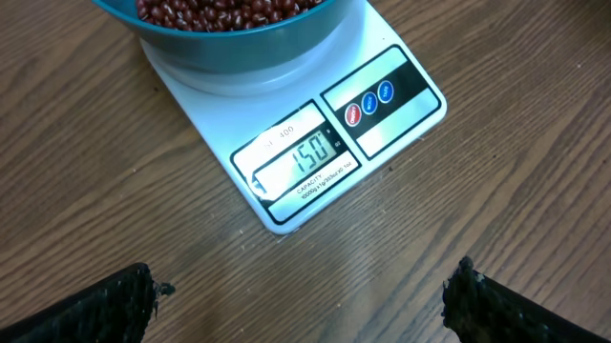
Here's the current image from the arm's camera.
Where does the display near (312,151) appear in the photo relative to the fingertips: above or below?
above
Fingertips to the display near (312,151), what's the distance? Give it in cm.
approx. 11.8 cm
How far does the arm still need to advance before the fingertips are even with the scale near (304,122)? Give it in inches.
approx. 5.1 in
